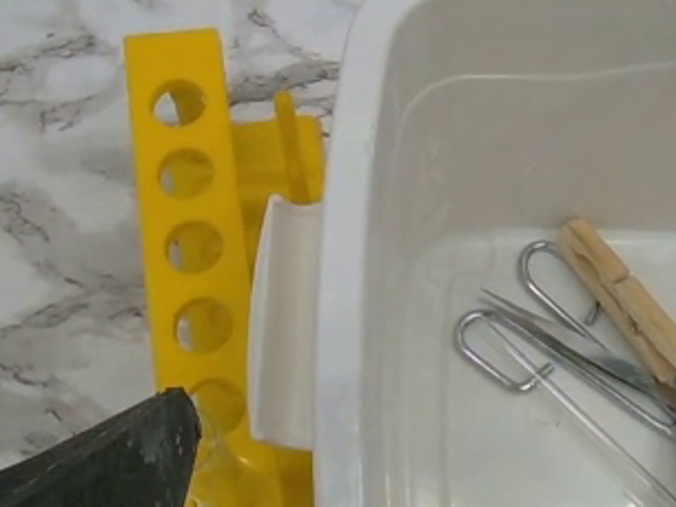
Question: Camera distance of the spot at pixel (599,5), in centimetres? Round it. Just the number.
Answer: 29

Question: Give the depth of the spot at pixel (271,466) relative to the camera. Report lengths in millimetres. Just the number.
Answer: 311

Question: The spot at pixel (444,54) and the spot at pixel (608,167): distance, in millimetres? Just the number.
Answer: 111

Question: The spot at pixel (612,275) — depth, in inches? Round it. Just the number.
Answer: 16

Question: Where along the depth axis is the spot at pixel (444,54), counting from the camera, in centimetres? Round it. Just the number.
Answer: 30

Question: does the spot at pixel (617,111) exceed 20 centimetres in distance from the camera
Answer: yep

